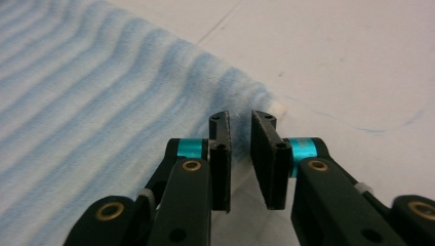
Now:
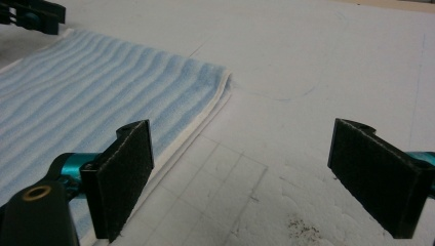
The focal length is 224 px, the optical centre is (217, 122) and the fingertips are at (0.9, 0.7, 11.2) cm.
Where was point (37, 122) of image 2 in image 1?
out of view
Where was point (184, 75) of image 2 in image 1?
[191, 84]
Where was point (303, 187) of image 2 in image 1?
out of view
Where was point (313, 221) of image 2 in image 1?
out of view
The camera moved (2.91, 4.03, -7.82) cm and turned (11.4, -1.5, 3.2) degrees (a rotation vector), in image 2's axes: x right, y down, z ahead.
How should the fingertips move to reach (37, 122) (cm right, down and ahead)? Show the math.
Match in image 1: out of view, so can't triangulate
Depth by eye ≈ 20.4 cm
Right of the camera ≈ -16.6 cm
Down from the camera ≈ 0.0 cm
From the fingertips = (right, down, depth) - fingertips = (-16.6, 0.0, 20.4) - (0.9, 0.7, 11.2) = (-17.5, -0.7, 9.2) cm
Would closing now pinch that exact spot? no
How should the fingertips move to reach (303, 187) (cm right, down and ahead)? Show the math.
Match in image 1: out of view, so can't triangulate
Depth by eye ≈ 13.9 cm
Right of the camera = (x - centre x) × depth / focal length = (303 - 217) × 13.9 / 224 = 5.3 cm
Down from the camera = (y - centre y) × depth / focal length = (187 - 122) × 13.9 / 224 = 4.0 cm
From the fingertips = (right, down, depth) - fingertips = (5.3, 4.0, 13.9) - (0.9, 0.7, 11.2) = (4.4, 3.3, 2.7) cm
Would closing now pinch that exact spot? no
